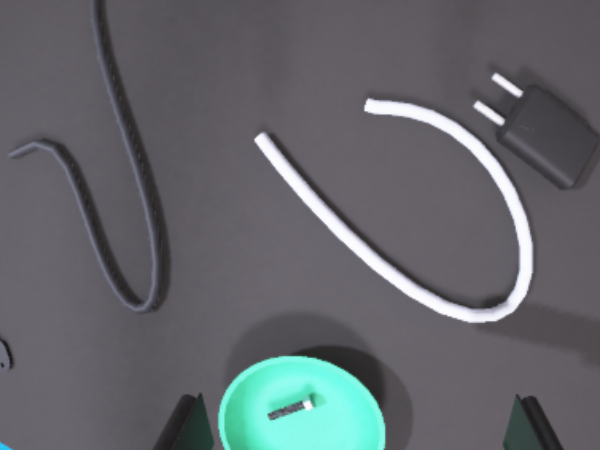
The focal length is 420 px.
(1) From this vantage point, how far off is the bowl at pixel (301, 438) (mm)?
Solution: 214 millimetres from the camera.
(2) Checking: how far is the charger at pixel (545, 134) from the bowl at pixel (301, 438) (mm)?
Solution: I get 206 millimetres.
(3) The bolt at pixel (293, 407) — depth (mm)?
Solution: Roughly 208 millimetres from the viewpoint.
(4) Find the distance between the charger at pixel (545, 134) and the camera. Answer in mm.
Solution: 179 millimetres.
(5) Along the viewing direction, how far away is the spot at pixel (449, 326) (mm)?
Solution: About 204 millimetres from the camera.
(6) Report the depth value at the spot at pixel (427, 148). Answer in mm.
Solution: It's roughly 205 millimetres from the lens.
